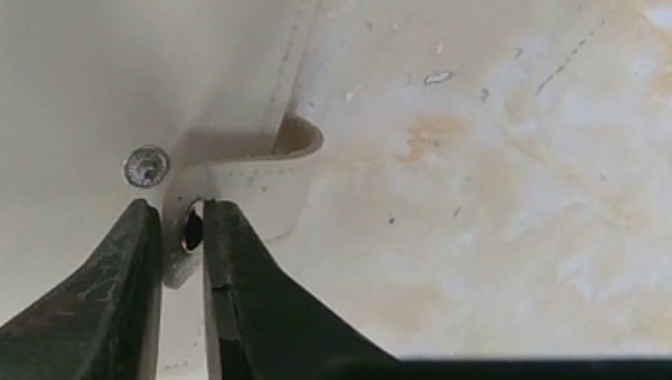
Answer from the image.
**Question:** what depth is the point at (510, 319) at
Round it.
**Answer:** 0.24 metres

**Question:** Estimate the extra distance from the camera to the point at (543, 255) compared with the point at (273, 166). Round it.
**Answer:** 0.06 metres

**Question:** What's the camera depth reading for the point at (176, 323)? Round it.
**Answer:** 0.20 metres

